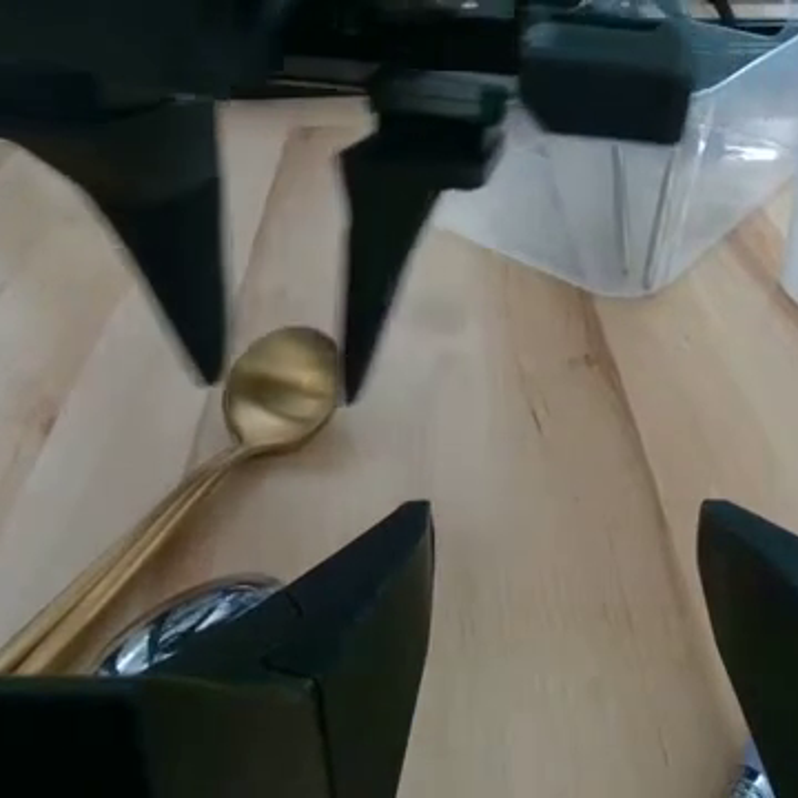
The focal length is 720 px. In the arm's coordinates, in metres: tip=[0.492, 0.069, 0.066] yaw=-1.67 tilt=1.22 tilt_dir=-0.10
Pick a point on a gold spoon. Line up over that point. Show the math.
Gold spoon: at (284, 389)
Going straight down, the gripper lands at: (554, 745)
Offset right in the image: about -0.078 m
Offset up in the image: about 0.095 m
Image right, in the arm's axes = (cos(yaw), sin(yaw)) = (cos(-1.67), sin(-1.67)) = (-0.099, -0.995)
Image up, in the arm's axes = (-sin(yaw), cos(yaw)) = (0.995, -0.099)
Move = offset right * image right + offset up * image up = -0.078 * (-0.099, -0.995) + 0.095 * (0.995, -0.099) = (0.102, 0.068) m
Target = tip + move = (0.492, 0.069) + (0.102, 0.068) = (0.594, 0.137) m
Distance to move = sqrt(0.102^2 + 0.068^2) = 0.123 m
Lined up already (within 0.02 m)? 0.123 >= 0.02, so no
